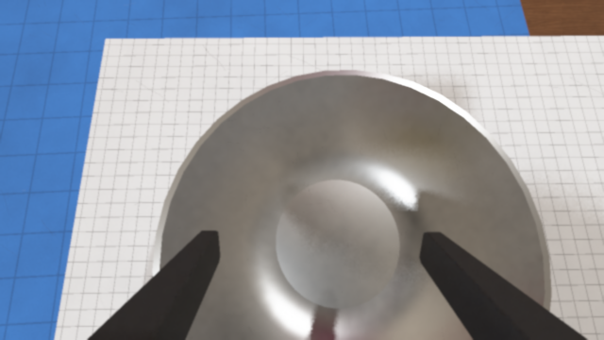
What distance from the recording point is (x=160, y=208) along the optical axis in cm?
17.2

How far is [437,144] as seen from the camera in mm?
149

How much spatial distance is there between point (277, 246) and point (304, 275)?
23 mm

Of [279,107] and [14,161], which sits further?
[14,161]

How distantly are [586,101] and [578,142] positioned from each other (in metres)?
0.034

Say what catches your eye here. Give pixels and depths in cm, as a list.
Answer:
- bowl (346, 211): 16.9 cm

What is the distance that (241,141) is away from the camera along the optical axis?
0.146 meters

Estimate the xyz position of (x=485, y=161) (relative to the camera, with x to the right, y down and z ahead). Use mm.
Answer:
(95, -5, 136)

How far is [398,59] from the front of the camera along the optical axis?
19.7cm

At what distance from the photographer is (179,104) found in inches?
7.40

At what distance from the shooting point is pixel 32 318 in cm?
15.9

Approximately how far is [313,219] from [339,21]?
15.6 centimetres

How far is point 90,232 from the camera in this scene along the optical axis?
0.552 feet

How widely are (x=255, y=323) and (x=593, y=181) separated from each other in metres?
0.239

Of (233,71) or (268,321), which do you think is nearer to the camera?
(268,321)

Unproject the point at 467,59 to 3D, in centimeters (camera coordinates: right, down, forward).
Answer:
(12.5, -8.3, 19.8)

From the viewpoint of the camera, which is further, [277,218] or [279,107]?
[277,218]

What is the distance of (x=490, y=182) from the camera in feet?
0.449
